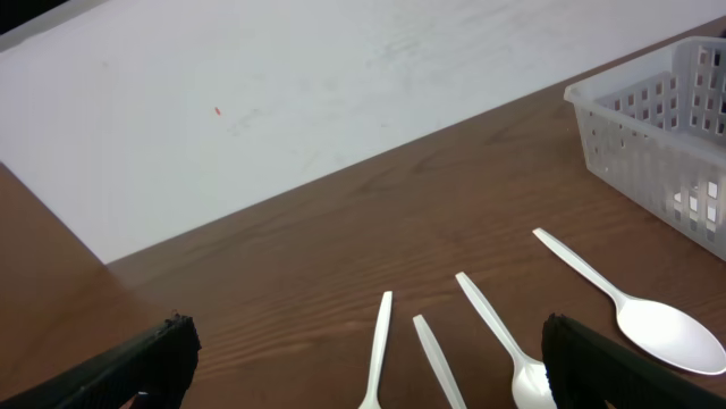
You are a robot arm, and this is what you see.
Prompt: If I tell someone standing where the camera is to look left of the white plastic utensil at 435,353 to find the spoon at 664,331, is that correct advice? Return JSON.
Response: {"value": "no"}

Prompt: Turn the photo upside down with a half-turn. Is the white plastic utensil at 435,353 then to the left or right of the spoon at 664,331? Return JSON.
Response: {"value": "right"}

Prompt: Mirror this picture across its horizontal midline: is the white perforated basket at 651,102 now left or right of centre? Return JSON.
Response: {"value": "right"}

